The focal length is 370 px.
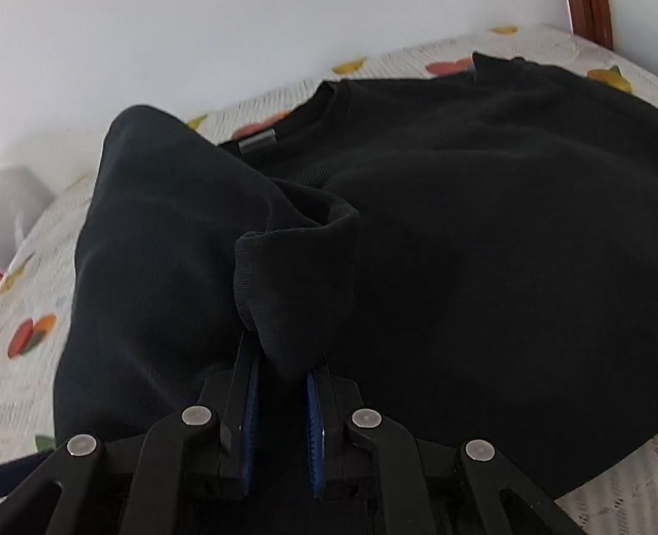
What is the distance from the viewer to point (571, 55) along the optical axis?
1.046 ft

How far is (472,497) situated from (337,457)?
29 millimetres

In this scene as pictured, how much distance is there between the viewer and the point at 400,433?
74 millimetres

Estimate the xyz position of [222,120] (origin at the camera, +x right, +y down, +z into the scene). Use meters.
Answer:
(-0.144, -0.204, 0.474)

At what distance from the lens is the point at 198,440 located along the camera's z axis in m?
0.070

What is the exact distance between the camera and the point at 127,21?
15.49 inches

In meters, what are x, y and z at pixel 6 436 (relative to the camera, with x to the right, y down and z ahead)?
(-0.251, 0.143, 0.193)

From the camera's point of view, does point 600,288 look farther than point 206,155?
No

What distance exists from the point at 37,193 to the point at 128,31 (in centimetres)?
38.3

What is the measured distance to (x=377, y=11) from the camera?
0.432m

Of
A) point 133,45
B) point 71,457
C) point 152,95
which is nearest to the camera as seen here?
point 71,457

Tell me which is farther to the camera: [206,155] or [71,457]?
[206,155]

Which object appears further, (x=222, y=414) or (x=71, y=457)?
(x=222, y=414)

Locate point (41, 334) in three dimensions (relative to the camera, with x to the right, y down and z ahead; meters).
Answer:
(-0.268, 0.068, 0.273)

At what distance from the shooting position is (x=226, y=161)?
7.01 inches

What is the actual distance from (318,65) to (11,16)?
20.47 inches

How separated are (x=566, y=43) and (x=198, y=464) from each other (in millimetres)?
543

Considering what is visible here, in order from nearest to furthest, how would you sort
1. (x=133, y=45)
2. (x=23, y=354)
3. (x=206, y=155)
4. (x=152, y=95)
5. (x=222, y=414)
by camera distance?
(x=222, y=414)
(x=206, y=155)
(x=23, y=354)
(x=133, y=45)
(x=152, y=95)

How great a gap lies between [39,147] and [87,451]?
0.692 m

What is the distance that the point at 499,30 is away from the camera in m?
0.425

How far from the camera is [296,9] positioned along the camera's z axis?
0.424 metres

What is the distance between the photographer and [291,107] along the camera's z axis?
0.418 meters

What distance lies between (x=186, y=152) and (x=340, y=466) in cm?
17.6
